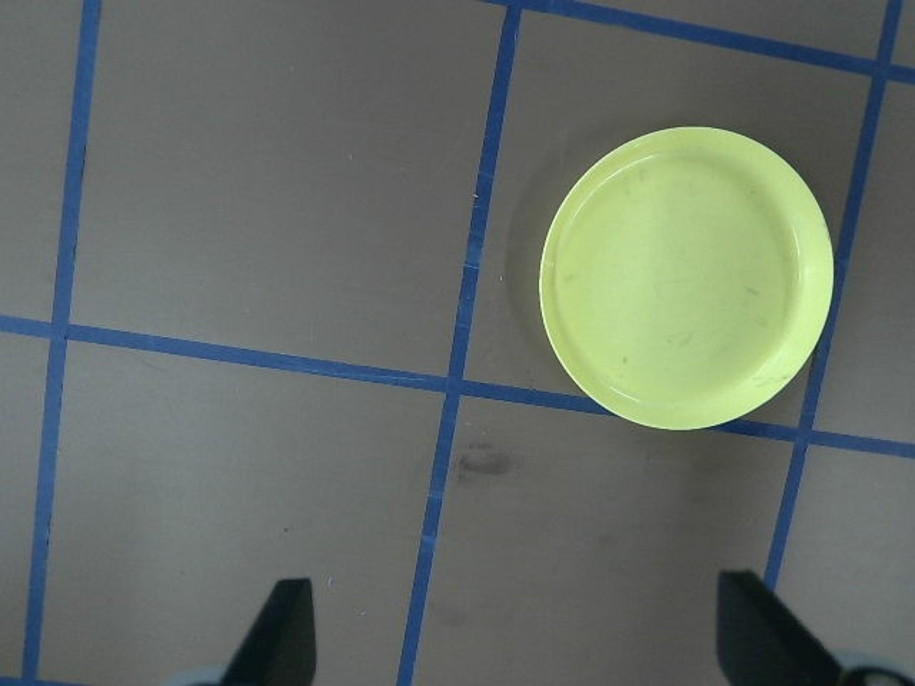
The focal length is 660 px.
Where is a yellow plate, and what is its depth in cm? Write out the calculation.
Pixel: (688, 263)
Edge pixels: (685, 127), (685, 428)
Size in the image = 428 − 127 = 301 px
Actual size ≈ 18.6 cm
Distance = focal length × actual size / size in the image = 660 × 18.6 / 301 = 40.8 cm
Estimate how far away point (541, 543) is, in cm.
44.0
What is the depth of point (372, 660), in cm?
44.4
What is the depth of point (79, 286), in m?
0.399
